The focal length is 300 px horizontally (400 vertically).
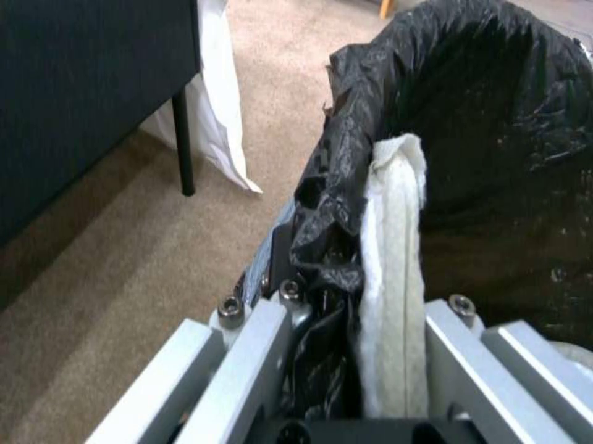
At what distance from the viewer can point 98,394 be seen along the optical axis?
39.0cm

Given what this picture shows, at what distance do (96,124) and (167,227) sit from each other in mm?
234

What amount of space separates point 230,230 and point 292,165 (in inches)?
8.56

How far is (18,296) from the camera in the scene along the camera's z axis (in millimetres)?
449

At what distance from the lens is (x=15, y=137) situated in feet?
0.902

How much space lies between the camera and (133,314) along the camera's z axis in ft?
1.506

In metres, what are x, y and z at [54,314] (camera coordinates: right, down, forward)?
(-0.357, 0.102, 0.442)

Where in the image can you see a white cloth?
(396, 272)

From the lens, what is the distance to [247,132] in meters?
0.776

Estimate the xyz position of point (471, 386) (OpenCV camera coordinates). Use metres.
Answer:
(0.040, 0.028, 0.069)

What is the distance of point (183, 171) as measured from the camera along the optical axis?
59.0 centimetres

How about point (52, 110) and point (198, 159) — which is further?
point (198, 159)

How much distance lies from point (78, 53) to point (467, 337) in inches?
15.26

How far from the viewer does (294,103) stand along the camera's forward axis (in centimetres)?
89.3

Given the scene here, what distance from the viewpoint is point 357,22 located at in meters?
1.413

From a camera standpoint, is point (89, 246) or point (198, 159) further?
point (198, 159)

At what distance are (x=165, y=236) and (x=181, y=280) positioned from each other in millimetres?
86

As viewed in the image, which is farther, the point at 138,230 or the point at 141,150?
the point at 141,150
